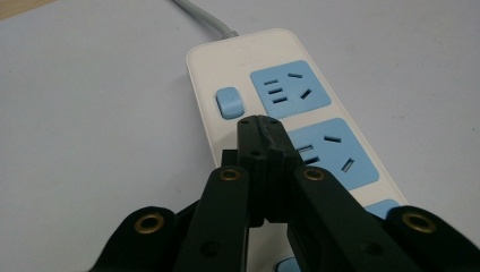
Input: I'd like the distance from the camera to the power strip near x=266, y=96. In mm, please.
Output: 128 mm.
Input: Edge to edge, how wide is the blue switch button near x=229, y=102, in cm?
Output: 1.2 cm.
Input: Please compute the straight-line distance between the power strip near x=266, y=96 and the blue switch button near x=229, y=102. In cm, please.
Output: 2.0 cm.
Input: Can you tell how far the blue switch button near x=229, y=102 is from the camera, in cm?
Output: 12.5 cm.
